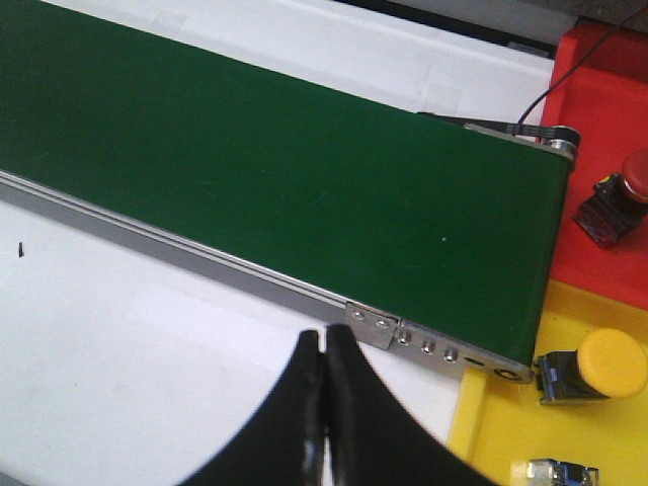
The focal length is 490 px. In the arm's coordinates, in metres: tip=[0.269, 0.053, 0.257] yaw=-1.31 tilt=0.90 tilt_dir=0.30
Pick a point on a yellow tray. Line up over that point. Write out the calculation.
Yellow tray: pixel (502, 427)
Where the gripper would land: (347, 456)
Error right in the picture ≈ 0.102 m
Error up in the picture ≈ 0.021 m
Picture right, in the arm's axes = (cos(yaw), sin(yaw)) = (cos(-1.31), sin(-1.31)) = (0.258, -0.966)
Picture up, in the arm's axes = (-sin(yaw), cos(yaw)) = (0.966, 0.258)
Move = error right × picture right + error up × picture up = 0.102 × (0.258, -0.966) + 0.021 × (0.966, 0.258) = (0.047, -0.093) m
Target = tip + move = (0.269, 0.053) + (0.047, -0.093) = (0.316, -0.040) m
Length of the move = √(0.047² + (-0.093)²) = 0.104 m
Lined up to begin with (within 0.02 m)? 0.104 ≥ 0.02, so no
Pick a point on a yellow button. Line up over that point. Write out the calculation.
Yellow button: pixel (613, 365)
Where the gripper would land: (347, 456)
Error right in the picture ≈ 0.147 m
Error up in the picture ≈ 0.039 m
Picture right, in the arm's axes = (cos(yaw), sin(yaw)) = (cos(-1.31), sin(-1.31)) = (0.258, -0.966)
Picture up, in the arm's axes = (-sin(yaw), cos(yaw)) = (0.966, 0.258)
Move = error right × picture right + error up × picture up = 0.147 × (0.258, -0.966) + 0.039 × (0.966, 0.258) = (0.076, -0.132) m
Target = tip + move = (0.269, 0.053) + (0.076, -0.132) = (0.345, -0.079) m
Length of the move = √(0.076² + (-0.132)²) = 0.152 m
Lined up to begin with (within 0.02 m)? 0.152 ≥ 0.02, so no
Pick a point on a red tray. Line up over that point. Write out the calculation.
Red tray: pixel (601, 101)
Where the gripper would land: (347, 456)
Error right in the picture ≈ 0.240 m
Error up in the picture ≈ 0.287 m
Picture right, in the arm's axes = (cos(yaw), sin(yaw)) = (cos(-1.31), sin(-1.31)) = (0.258, -0.966)
Picture up, in the arm's axes = (-sin(yaw), cos(yaw)) = (0.966, 0.258)
Move = error right × picture right + error up × picture up = 0.240 × (0.258, -0.966) + 0.287 × (0.966, 0.258) = (0.339, -0.158) m
Target = tip + move = (0.269, 0.053) + (0.339, -0.158) = (0.608, -0.105) m
Length of the move = √(0.339² + (-0.158)²) = 0.374 m
Lined up to begin with (within 0.02 m)? 0.374 ≥ 0.02, so no
